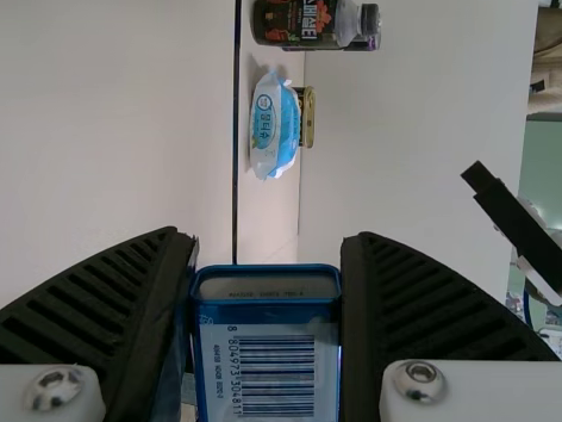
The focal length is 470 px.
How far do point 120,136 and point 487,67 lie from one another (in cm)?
63.0

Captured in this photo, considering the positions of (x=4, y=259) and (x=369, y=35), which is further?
(x=369, y=35)

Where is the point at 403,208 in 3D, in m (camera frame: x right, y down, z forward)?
(0.226, -0.006, 0.851)

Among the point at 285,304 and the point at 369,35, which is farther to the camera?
the point at 369,35

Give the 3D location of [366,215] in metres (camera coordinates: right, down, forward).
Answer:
(0.162, 0.008, 0.877)

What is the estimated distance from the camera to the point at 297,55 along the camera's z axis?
0.81m

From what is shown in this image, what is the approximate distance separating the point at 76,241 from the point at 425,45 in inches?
26.10

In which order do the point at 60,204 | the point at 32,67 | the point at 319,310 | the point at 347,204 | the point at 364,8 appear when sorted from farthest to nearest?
the point at 347,204 → the point at 364,8 → the point at 60,204 → the point at 32,67 → the point at 319,310

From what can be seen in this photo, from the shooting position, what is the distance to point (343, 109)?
2.794 ft

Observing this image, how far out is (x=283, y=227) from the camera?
2.752ft

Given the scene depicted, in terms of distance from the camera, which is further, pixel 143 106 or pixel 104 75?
pixel 143 106

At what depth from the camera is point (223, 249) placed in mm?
608

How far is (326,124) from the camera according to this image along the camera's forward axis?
86.7 centimetres

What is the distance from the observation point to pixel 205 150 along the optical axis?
0.54m

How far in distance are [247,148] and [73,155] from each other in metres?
0.32

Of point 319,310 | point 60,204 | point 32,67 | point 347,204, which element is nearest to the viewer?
point 319,310

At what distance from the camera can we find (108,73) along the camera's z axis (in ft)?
1.23

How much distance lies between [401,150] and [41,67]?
644 millimetres

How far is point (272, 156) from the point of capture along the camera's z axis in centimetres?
64.8

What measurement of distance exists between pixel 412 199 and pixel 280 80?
346 mm

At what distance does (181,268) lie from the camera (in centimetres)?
10.4

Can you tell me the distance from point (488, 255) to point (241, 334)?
2.648 ft

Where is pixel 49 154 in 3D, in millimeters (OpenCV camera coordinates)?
(-160, -39, 326)
